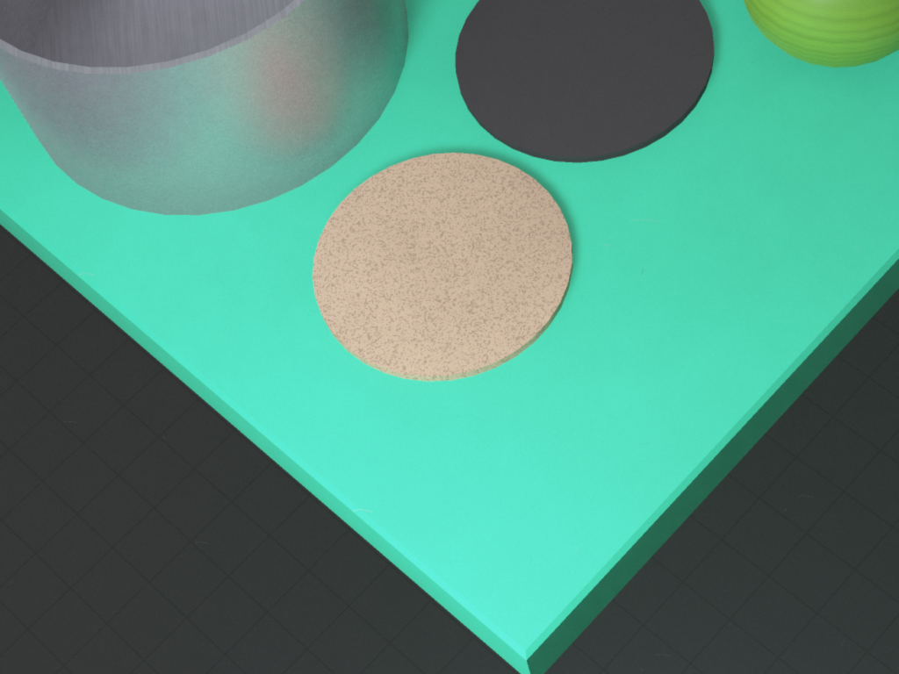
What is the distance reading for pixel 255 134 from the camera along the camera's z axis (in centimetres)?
66.7

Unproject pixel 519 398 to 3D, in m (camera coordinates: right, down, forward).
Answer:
(0.025, 0.023, 0.645)

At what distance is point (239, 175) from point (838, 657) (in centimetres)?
88.6

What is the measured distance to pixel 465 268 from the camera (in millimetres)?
671

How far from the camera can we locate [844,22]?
2.128ft

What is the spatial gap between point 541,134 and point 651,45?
0.198 ft

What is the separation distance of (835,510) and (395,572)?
373 mm

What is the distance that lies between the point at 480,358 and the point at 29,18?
0.844ft

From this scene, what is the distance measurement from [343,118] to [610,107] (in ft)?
0.346

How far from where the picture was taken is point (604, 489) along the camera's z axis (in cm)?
62.3

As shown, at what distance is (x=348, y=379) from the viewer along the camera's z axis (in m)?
0.659

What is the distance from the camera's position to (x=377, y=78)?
70.0cm

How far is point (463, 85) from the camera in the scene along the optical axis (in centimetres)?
71.4

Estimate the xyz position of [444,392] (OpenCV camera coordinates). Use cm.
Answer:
(-0.2, 2.1, 65.1)

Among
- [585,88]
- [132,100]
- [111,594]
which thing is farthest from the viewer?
[111,594]

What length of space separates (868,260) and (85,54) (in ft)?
1.103

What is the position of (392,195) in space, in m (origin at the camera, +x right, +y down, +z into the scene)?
(-0.022, -0.056, 0.692)

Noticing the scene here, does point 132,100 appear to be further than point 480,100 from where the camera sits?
No

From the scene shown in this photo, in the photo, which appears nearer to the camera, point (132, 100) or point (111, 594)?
point (132, 100)

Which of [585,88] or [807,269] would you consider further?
[585,88]

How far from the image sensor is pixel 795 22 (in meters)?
0.656

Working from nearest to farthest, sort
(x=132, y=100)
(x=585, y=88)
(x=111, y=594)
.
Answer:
1. (x=132, y=100)
2. (x=585, y=88)
3. (x=111, y=594)

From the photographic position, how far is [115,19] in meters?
0.757
